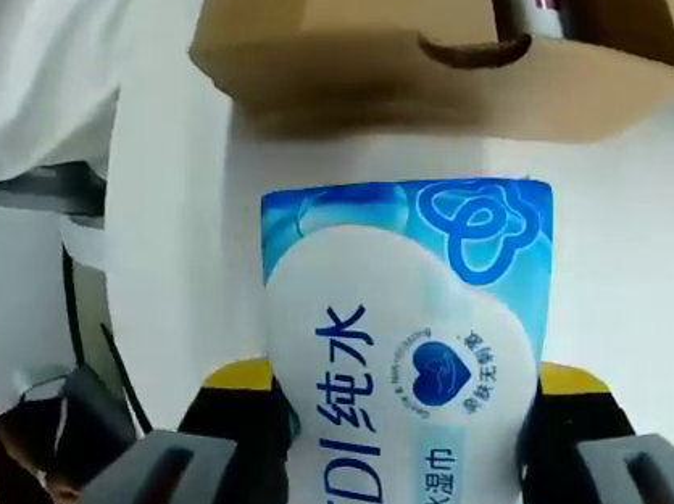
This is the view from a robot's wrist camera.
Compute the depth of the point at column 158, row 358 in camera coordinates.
194mm

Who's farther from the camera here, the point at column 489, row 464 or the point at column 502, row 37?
The point at column 502, row 37

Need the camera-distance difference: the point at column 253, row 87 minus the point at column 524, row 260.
32mm

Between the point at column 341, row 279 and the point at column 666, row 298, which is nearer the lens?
The point at column 341, row 279

